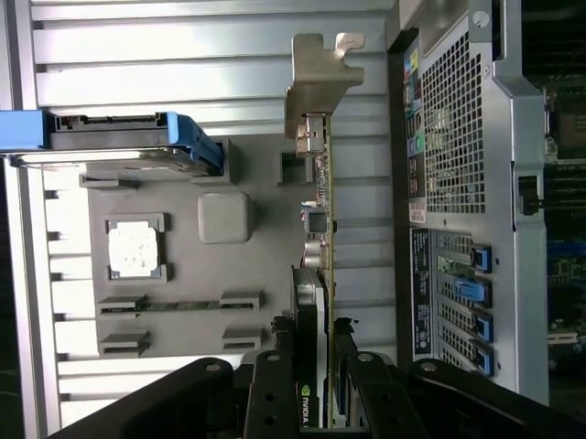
What's the distance to point (x=26, y=189) from the camera position?
35.0 centimetres
What's the distance to point (x=191, y=315) from the camera position?
34.4 centimetres
What's the distance to point (x=59, y=125) from the camera position?
18.9 centimetres
What's the distance to point (x=475, y=285) from the camera position?
21.2 centimetres
What's the distance to point (x=61, y=150) from the camera position?
19.0 centimetres
What's the distance to point (x=276, y=39) from the camera position?
34.2 centimetres
Tell me the distance from the camera to point (x=504, y=396).
8.6 centimetres
